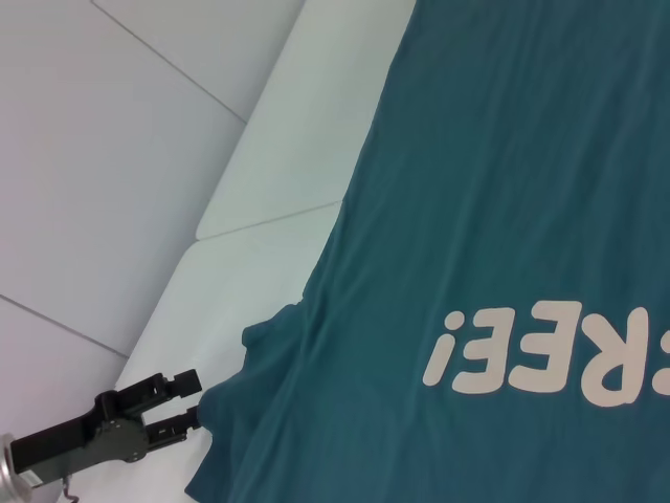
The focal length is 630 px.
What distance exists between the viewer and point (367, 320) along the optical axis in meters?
0.473

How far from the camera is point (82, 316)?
811 mm

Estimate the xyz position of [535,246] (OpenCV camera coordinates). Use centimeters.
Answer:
(11.8, -0.4, 38.7)

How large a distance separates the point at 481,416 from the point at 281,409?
18.8cm

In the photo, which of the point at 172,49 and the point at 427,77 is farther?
the point at 172,49

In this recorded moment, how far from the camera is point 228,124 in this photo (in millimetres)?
939

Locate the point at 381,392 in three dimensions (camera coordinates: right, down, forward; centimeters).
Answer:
(2.7, 9.2, 42.3)

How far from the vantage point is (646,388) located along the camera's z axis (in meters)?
0.293

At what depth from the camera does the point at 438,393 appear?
1.265ft

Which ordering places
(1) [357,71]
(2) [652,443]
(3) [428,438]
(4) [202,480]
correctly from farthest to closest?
1. (1) [357,71]
2. (4) [202,480]
3. (3) [428,438]
4. (2) [652,443]

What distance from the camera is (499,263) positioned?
402mm

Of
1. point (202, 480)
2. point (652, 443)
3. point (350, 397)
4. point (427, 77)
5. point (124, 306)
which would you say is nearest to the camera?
point (652, 443)

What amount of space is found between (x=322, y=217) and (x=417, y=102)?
0.140 m

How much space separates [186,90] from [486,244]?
614mm

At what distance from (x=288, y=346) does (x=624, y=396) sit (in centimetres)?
28.3

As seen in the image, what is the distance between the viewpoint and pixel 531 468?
0.316 meters

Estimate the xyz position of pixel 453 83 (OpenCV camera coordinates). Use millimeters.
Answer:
(98, -148, 553)

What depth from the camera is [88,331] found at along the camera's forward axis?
81.6 centimetres

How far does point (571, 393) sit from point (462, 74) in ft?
1.058

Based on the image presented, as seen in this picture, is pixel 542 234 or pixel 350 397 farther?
pixel 350 397

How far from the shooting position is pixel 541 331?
0.352m

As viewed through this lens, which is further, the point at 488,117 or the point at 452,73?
the point at 452,73

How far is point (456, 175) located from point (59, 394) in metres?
0.589
